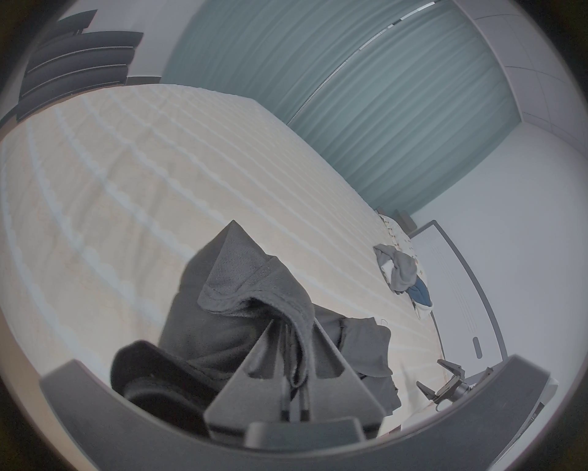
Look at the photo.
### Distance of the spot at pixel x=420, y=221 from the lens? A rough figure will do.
150cm.

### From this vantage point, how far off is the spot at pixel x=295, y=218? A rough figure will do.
37cm.

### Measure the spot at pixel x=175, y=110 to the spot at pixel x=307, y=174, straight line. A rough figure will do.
51cm.

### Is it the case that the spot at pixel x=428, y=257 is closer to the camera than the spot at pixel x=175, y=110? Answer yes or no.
No.

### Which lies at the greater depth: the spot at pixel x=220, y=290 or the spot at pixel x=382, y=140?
The spot at pixel x=382, y=140.

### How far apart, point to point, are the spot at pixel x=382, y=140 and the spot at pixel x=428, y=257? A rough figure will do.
116cm.

